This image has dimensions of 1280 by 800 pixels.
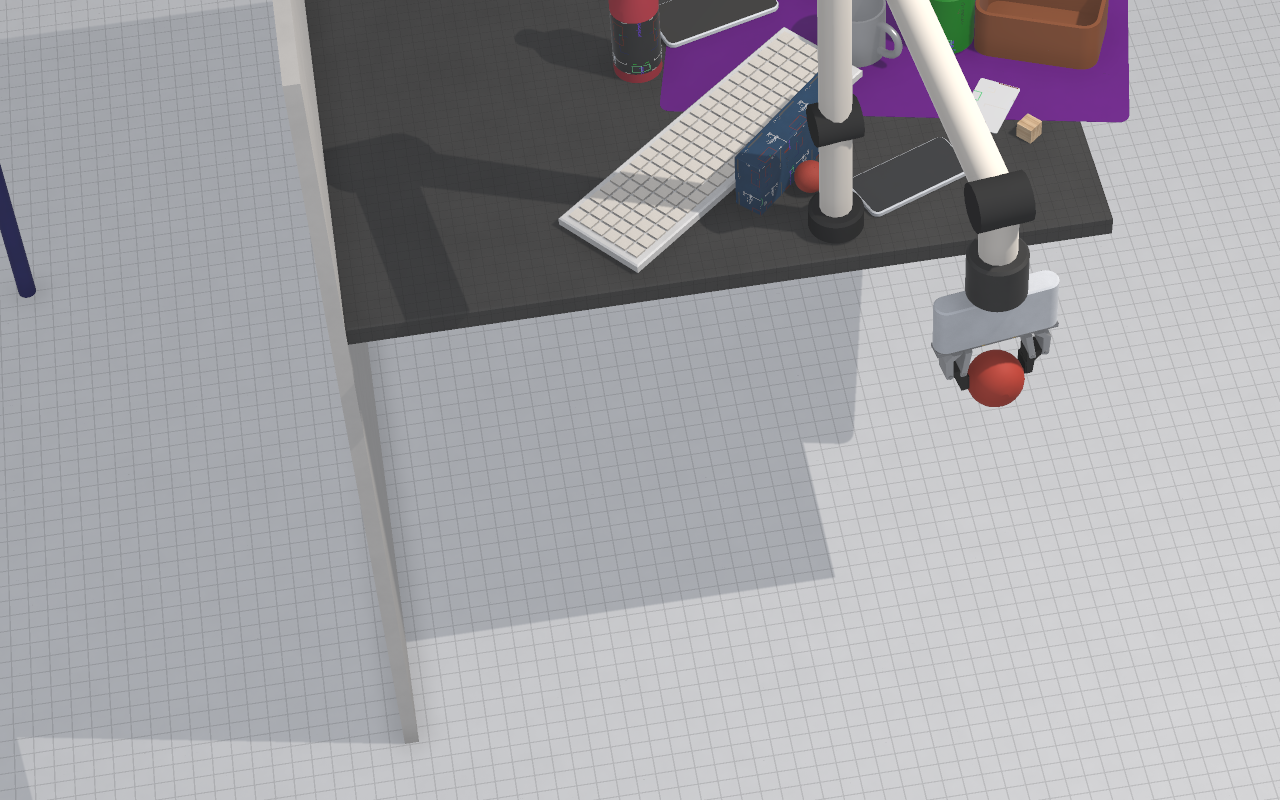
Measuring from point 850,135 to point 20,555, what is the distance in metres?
1.623

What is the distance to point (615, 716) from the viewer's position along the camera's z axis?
463.8 centimetres

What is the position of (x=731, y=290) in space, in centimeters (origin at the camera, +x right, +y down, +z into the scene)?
(14.3, -17.1, 514.5)

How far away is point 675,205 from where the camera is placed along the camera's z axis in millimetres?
4052

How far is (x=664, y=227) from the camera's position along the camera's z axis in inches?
158.57

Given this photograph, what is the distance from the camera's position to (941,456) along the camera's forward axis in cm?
491.0

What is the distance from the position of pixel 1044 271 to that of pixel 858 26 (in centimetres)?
87.6

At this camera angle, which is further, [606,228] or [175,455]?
[175,455]

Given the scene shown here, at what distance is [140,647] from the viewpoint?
187.29 inches

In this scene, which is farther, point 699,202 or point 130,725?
point 130,725

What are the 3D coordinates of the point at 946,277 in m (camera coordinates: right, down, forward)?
(0.479, -0.191, 5.140)

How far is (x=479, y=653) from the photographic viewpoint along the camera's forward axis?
4.720 meters

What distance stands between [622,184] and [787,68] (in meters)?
0.285

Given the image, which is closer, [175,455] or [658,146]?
[658,146]

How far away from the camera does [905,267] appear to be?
16.920 ft

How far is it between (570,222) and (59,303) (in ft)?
4.670

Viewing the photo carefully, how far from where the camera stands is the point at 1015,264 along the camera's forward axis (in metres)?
3.292

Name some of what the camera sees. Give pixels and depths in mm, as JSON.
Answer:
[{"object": "bin", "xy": [1042, 31], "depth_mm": 4158}, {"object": "ball", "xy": [807, 176], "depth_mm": 4047}]
